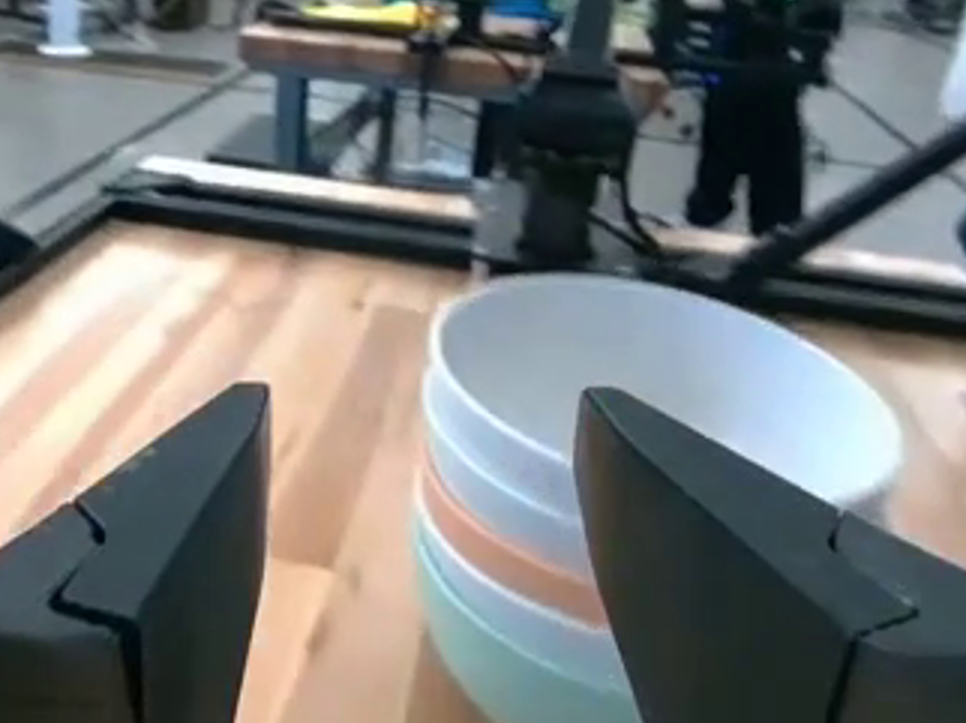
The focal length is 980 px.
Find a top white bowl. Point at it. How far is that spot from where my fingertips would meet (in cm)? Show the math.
Where the fingertips would meet: at (441, 436), depth ~ 11.0 cm
Top white bowl: at (547, 334), depth ~ 37.6 cm
Forward = object depth - fingertip depth = 37.6 - 11.0 = 26.6 cm
Right of the fingertips ~ 6.6 cm
Down from the fingertips ~ 0.7 cm
Distance = sqrt(forward**2 + right**2 + down**2) = sqrt(26.6**2 + 6.6**2 + 0.7**2) = 27.4 cm
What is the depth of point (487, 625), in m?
0.297
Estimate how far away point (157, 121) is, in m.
4.324
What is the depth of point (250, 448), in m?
0.093
